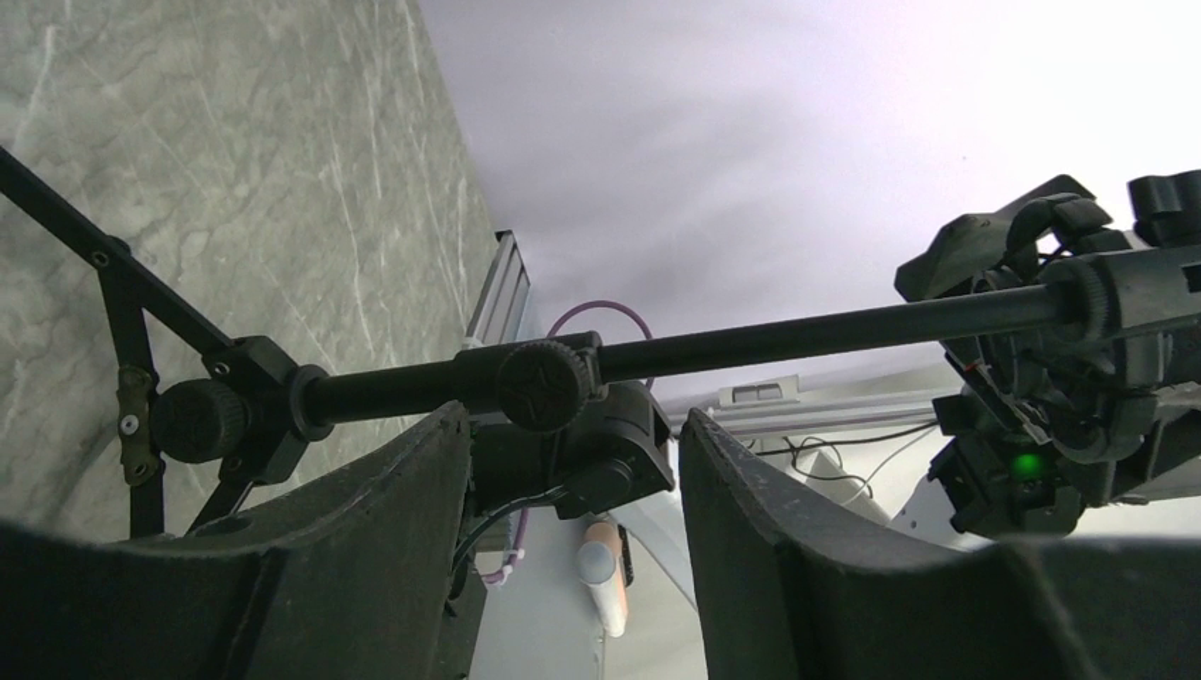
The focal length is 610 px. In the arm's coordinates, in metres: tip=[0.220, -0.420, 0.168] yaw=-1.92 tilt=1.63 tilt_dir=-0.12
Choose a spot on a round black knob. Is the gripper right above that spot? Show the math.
Round black knob: pixel (197, 414)
Going straight down, the gripper lands at: (55, 502)
Error right in the picture ≈ -0.011 m, ignoring height (the point only appears right of the landing spot because of the viewpoint)
Error up in the picture ≈ 0.014 m
Picture right, in the arm's axes = (cos(yaw), sin(yaw)) = (cos(-1.92), sin(-1.92)) = (-0.342, -0.940)
Picture up, in the arm's axes = (-sin(yaw), cos(yaw)) = (0.940, -0.342)
Move = error right × picture right + error up × picture up = -0.011 × (-0.342, -0.940) + 0.014 × (0.940, -0.342) = (0.017, 0.006) m
Target = tip + move = (0.220, -0.420) + (0.017, 0.006) = (0.237, -0.414) m
Length of the move = √(0.017² + 0.006²) = 0.018 m
Lined up (within 0.02 m)? 0.018 < 0.02, so yes
